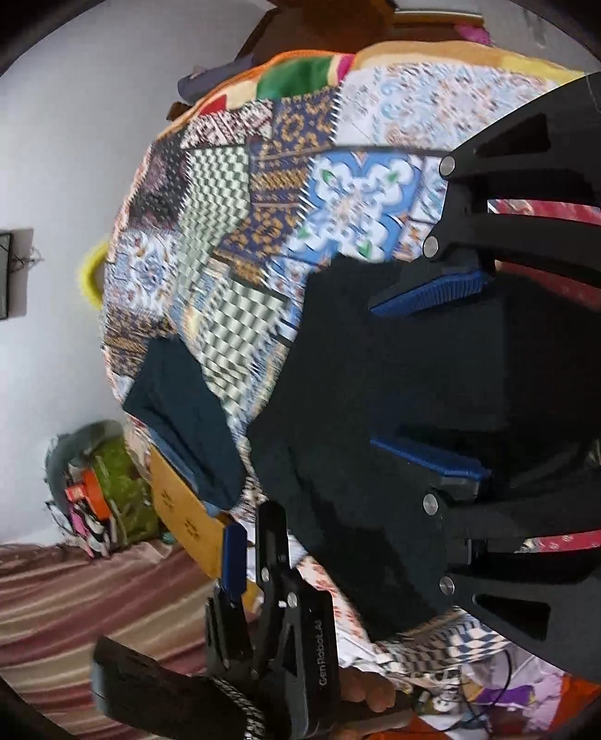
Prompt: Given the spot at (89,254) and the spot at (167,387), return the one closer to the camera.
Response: the spot at (167,387)

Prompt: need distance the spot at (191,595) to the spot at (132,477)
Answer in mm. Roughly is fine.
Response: 789 millimetres

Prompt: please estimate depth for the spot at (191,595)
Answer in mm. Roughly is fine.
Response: 1171 millimetres

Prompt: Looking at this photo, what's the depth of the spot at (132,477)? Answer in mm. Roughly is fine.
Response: 1072 millimetres

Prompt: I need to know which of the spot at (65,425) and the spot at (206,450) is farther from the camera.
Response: the spot at (65,425)

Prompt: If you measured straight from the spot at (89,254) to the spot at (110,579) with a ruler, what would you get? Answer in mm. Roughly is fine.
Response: 1818 millimetres

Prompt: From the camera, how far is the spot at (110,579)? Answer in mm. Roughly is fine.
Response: 1089 millimetres

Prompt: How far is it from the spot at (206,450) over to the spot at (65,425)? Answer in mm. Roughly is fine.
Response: 1415 millimetres

